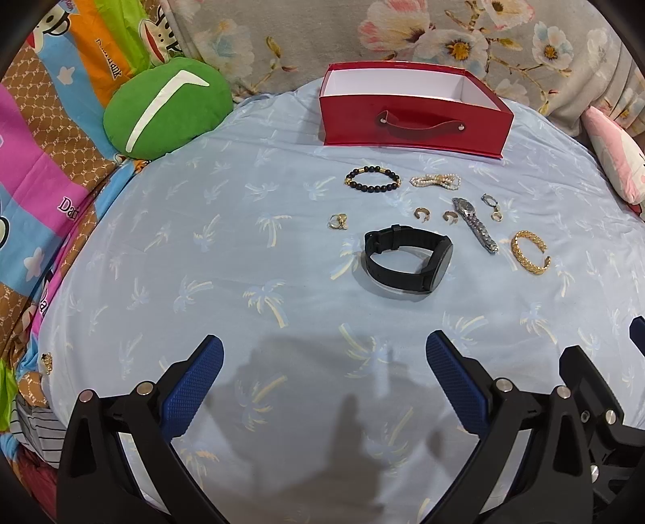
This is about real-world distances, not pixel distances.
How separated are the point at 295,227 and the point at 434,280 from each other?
6.17 inches

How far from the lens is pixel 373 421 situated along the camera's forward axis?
150 millimetres

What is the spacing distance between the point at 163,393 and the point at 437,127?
0.410 metres

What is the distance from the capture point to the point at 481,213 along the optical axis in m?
0.260

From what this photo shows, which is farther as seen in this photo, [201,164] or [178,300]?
[201,164]

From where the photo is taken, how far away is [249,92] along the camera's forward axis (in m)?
0.576

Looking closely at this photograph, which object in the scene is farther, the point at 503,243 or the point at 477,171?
the point at 477,171

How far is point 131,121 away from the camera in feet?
1.278

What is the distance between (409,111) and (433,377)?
0.352m

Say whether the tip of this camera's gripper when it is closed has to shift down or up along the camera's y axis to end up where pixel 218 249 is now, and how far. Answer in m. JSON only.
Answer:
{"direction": "up", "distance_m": 0.049}

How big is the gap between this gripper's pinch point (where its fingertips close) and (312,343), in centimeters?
7.0

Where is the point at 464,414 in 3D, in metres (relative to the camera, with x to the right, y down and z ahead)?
(0.051, 0.055, 0.066)

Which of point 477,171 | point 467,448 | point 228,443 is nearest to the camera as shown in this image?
point 467,448

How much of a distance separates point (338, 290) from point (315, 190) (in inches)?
5.87

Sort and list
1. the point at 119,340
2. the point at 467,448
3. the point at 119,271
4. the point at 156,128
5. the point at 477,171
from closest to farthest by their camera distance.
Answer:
the point at 467,448 < the point at 119,340 < the point at 119,271 < the point at 477,171 < the point at 156,128

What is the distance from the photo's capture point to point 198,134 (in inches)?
20.54

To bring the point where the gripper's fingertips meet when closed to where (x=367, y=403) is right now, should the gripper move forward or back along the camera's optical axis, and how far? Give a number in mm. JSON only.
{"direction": "forward", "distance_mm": 29}

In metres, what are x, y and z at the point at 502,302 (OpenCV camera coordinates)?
(0.171, 0.039, 0.189)

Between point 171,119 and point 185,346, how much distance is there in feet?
1.816

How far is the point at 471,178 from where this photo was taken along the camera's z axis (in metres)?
0.303

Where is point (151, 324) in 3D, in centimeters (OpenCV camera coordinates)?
(-18.3, 6.7, 21.3)

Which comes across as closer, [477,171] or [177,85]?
[477,171]

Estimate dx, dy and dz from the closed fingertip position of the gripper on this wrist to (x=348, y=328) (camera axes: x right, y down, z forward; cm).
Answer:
(2.1, 2.0, 6.7)

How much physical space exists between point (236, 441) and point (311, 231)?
21.5 cm

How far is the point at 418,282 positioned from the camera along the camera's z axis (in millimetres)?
191

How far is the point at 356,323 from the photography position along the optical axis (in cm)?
19.9

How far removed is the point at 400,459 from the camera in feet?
0.423
